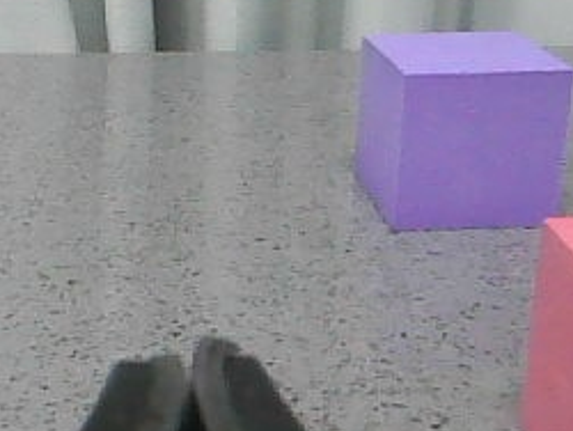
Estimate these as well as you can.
Grasp planning: width of the purple cube? Tell me briefly.
3.1 in wide.
